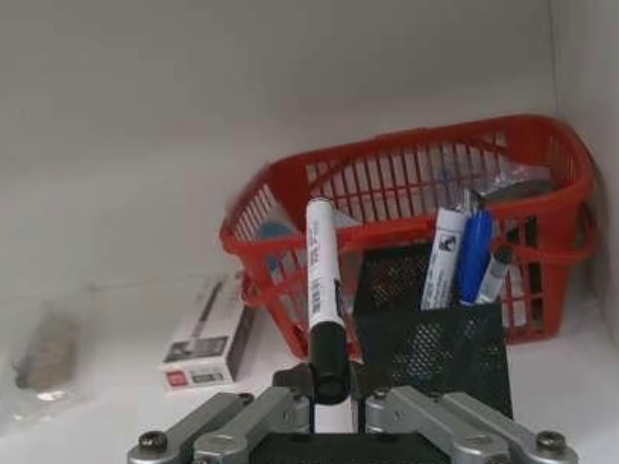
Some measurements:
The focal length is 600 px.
Compare the depth of point (437, 120) and the black cup near (430, 332). Which is farther?
=> point (437, 120)
How far is point (243, 114) from where the picture was taken?
=> roughly 54.1 centimeters
Please compute the straight-line distance between the black cup near (430, 332) and point (366, 152).
=> roughly 26.2 centimeters
Which one is more in the foreground, point (536, 210) or point (507, 117)?
=> point (536, 210)
Say the depth of point (549, 399).
=> roughly 36.0 centimeters
what's the real distance point (549, 399) to point (129, 47)
=> roughly 44.1 centimeters
Point (536, 210) and point (243, 114): distance?
=> roughly 28.9 centimeters
